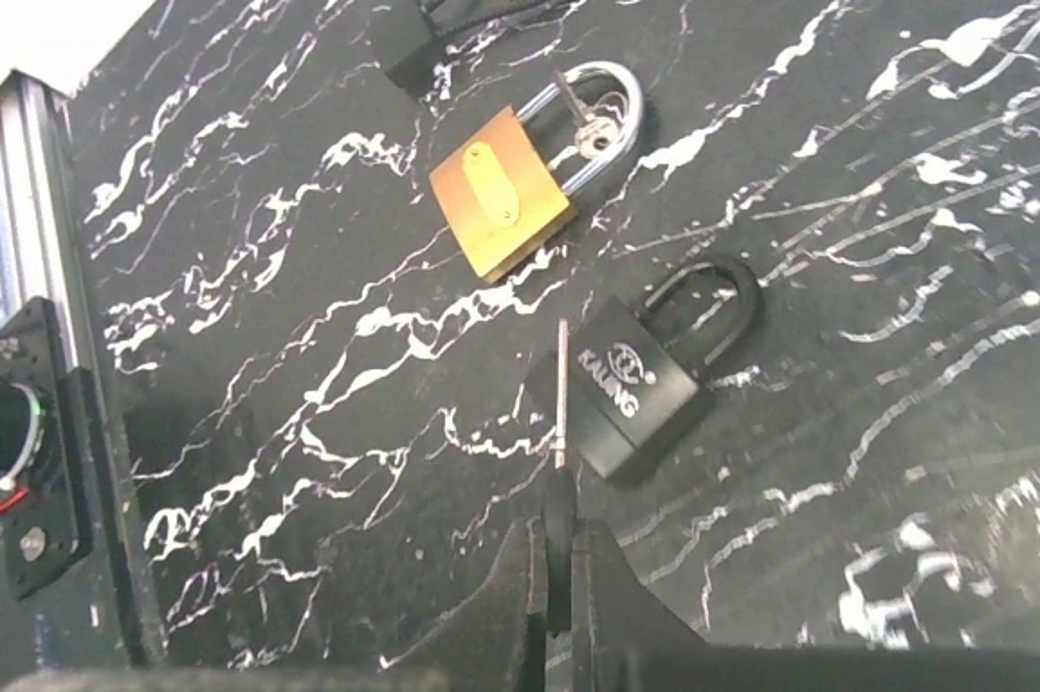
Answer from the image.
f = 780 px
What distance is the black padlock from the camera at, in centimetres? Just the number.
27.4
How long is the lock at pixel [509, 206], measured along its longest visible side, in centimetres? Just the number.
9.9
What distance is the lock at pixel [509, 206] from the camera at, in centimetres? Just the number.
32.9
